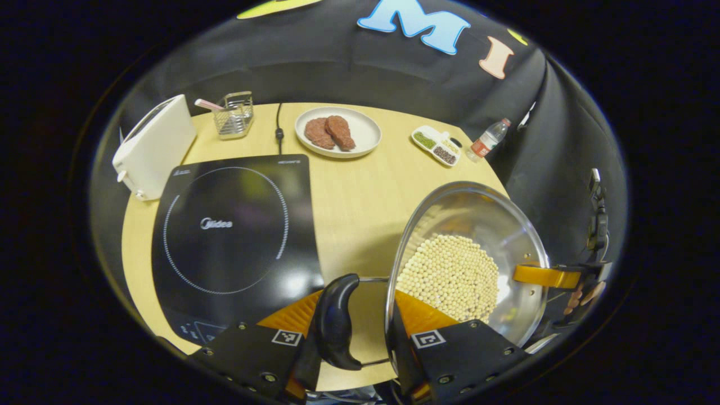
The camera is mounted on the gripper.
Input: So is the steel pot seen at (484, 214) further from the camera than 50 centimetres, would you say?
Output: Nope
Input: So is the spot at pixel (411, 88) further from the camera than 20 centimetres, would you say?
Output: Yep
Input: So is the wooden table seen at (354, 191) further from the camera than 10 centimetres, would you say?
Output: Yep
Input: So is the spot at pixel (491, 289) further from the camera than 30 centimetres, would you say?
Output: Nope
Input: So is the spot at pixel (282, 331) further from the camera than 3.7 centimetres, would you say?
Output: Yep
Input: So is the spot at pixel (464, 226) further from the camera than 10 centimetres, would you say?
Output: Yep
